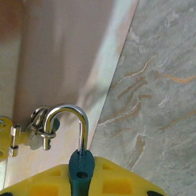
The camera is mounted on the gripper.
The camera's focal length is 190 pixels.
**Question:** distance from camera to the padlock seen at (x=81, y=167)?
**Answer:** ~8.2 cm

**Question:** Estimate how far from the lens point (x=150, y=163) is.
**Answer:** ~11.3 cm

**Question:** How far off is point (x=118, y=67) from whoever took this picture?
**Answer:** ~11.9 cm

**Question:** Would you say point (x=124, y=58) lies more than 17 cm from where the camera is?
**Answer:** no

